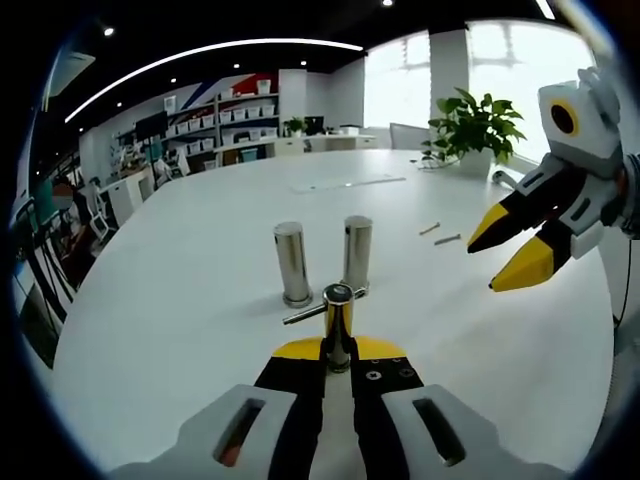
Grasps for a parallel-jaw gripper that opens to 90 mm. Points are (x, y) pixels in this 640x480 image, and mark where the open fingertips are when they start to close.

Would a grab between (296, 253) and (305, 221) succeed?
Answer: No

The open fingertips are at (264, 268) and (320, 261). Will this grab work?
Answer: Yes

